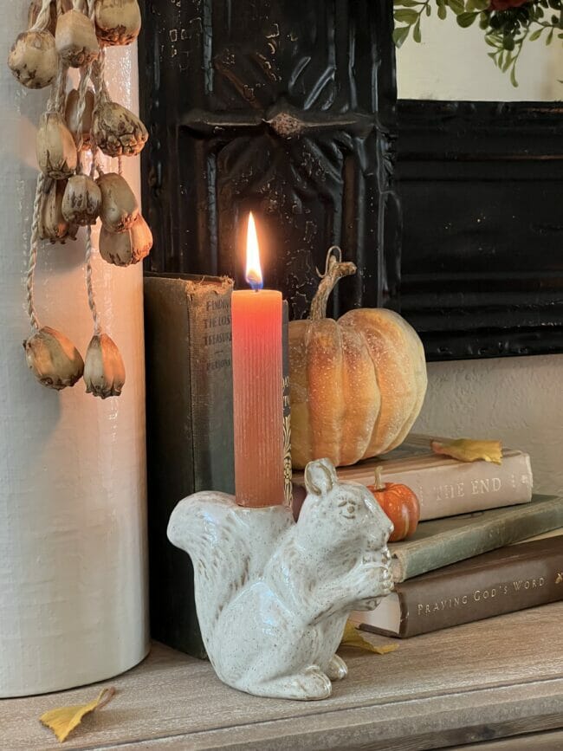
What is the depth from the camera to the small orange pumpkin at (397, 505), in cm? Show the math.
Opposite edges: (378, 467), (406, 540)
Actual span across the view ≈ 5.1 cm
Span in pixels = √((406 − 378)² + (540 − 467)²) = 78 px
Focal length ≈ 1010 px
Distance = focal length × actual span ÷ span in pixels = 1010 × 5.1 ÷ 78 = 66.0 cm
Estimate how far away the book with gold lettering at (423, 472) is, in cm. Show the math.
Opposite edges: (339, 469), (529, 500)
Actual span across the view ≈ 14.2 cm
Span in pixels = √((529 − 339)² + (500 − 469)²) = 193 px
Distance = focal length × actual span ÷ span in pixels = 1010 × 14.2 ÷ 193 = 74.3 cm
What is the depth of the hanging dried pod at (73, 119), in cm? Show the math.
Opposite edges: (89, 90), (83, 149)
Actual span across the view ≈ 2.9 cm
Span in pixels = √((89 − 83)² + (149 − 90)²) = 59 px
Distance = focal length × actual span ÷ span in pixels = 1010 × 2.9 ÷ 59 = 49.6 cm
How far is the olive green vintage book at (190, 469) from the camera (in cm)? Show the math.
Opposite edges: (188, 276), (193, 656)
Actual span across the view ≈ 22.5 cm
Span in pixels = √((193 − 188)² + (656 − 276)²) = 380 px
Distance = focal length × actual span ÷ span in pixels = 1010 × 22.5 ÷ 380 = 59.8 cm
